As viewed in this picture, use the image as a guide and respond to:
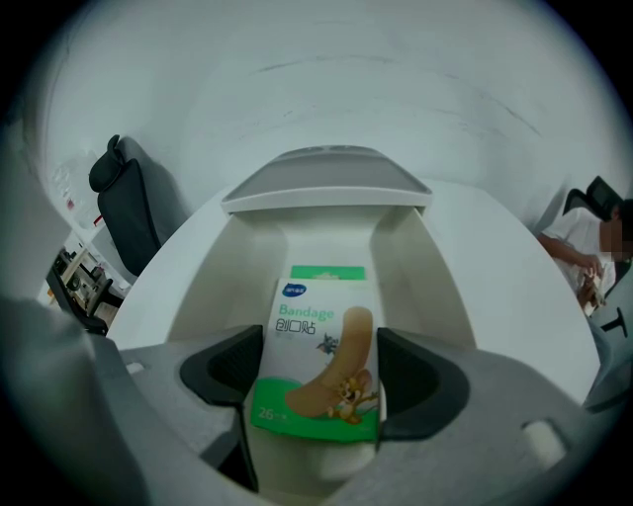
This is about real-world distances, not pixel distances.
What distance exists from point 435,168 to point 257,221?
1.710 feet

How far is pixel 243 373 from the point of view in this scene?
0.194 feet

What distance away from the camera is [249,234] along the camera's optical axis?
0.15 meters

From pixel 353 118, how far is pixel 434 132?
0.23 m

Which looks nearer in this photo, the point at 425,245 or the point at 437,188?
the point at 425,245

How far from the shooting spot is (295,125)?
12.61 inches

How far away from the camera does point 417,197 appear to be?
4.14 inches

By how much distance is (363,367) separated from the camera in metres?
0.07

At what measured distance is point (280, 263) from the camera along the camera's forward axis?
0.15 m

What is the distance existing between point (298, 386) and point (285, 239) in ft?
0.45

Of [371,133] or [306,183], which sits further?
[371,133]

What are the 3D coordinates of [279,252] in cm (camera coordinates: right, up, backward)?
(-4.2, -0.1, -15.9)

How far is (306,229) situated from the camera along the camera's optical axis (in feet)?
0.53

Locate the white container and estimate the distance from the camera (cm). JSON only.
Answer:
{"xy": [228, 278], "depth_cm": 11.6}

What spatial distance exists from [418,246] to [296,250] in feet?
0.39

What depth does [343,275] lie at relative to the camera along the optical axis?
0.13m

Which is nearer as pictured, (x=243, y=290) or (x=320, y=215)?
(x=243, y=290)

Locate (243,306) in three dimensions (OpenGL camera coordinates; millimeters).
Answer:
(-67, -49, -122)
